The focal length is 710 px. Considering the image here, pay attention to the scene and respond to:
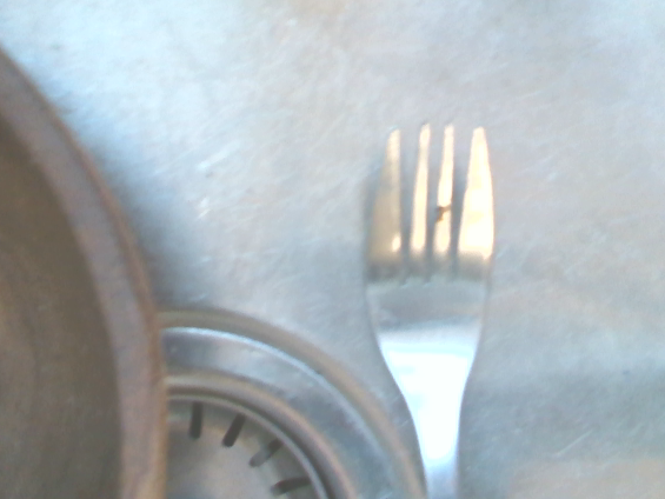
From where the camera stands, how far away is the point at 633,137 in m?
0.130

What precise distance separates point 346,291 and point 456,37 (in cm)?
5.0

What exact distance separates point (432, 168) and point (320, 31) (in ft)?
0.103

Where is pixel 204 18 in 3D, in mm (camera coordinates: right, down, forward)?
(-23, -41, 125)

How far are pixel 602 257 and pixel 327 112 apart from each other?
56mm

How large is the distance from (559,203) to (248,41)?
6.2 centimetres

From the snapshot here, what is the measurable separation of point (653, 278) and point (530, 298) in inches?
0.89

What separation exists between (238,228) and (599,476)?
78 mm

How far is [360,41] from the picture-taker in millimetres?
127

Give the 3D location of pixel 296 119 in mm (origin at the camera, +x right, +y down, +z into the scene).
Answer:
(-6, -23, 126)

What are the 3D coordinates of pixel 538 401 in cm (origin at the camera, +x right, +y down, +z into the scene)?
(3.7, 2.7, 12.9)

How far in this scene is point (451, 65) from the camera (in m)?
0.128

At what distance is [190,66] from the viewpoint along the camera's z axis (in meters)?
0.125

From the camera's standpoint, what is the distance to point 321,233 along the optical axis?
127mm

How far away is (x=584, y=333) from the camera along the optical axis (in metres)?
0.130

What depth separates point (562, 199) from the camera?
0.424 ft

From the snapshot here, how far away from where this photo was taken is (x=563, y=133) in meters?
0.129

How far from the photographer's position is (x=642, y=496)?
0.131m
